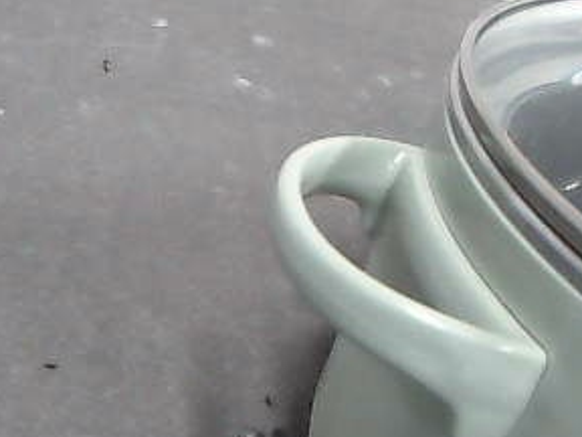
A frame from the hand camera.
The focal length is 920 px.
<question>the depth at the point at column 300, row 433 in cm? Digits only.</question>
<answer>30.2</answer>
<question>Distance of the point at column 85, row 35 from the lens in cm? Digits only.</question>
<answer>53.4</answer>
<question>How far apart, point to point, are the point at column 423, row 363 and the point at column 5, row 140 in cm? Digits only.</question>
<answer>29.8</answer>
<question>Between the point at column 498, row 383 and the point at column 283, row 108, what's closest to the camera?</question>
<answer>point at column 498, row 383</answer>
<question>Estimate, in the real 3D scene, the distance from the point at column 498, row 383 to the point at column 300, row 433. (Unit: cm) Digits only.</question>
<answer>14.9</answer>
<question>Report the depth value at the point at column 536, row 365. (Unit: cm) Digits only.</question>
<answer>16.2</answer>
